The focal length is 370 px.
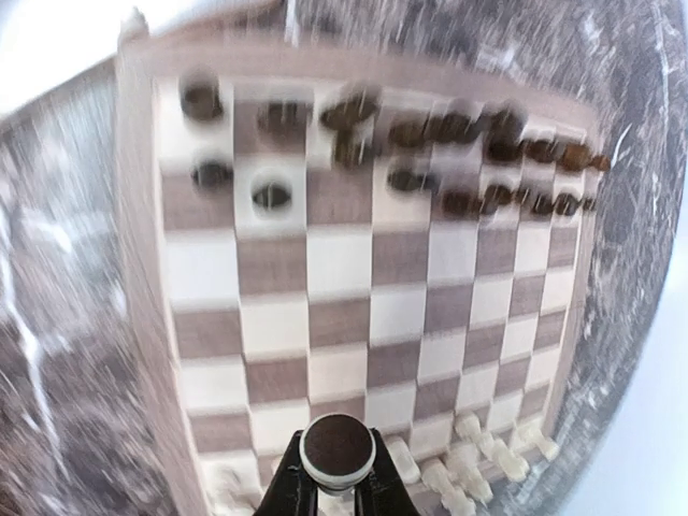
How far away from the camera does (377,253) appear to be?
17.1cm

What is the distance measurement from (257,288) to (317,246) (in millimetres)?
32

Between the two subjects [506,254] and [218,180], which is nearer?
[218,180]

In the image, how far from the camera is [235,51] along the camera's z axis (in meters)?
0.13

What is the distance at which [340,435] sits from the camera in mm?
75

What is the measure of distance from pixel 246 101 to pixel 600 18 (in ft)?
1.02

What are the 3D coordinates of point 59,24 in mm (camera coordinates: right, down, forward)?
(-135, -115, 120)

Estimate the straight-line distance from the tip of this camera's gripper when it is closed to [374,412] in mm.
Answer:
105

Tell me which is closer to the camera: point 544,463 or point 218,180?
point 218,180

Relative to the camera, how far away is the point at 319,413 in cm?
18.1

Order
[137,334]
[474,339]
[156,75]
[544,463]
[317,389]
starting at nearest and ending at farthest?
1. [156,75]
2. [137,334]
3. [317,389]
4. [474,339]
5. [544,463]

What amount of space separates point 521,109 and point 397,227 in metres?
0.10

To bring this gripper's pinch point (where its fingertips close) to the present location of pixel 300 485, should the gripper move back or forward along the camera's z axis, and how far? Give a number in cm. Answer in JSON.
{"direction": "back", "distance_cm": 2.8}

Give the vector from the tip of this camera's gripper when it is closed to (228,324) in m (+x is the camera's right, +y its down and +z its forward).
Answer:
(-0.047, -0.023, 0.064)

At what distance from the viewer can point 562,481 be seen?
1.160 ft

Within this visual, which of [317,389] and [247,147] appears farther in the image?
[317,389]

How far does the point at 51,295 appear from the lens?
152mm

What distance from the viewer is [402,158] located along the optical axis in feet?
0.54

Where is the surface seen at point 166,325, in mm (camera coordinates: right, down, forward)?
(-74, 29, 149)

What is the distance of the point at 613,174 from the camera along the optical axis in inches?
9.80

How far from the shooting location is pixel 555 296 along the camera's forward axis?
0.22 m

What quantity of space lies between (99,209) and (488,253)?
0.20 m

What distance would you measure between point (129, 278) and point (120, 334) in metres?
0.05

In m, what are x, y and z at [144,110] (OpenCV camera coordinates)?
(-0.077, -0.060, 0.128)

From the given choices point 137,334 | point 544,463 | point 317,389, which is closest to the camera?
point 137,334

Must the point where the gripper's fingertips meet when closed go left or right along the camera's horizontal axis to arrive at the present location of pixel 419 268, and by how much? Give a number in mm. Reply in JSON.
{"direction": "right", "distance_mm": 42}

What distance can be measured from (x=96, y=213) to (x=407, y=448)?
218mm
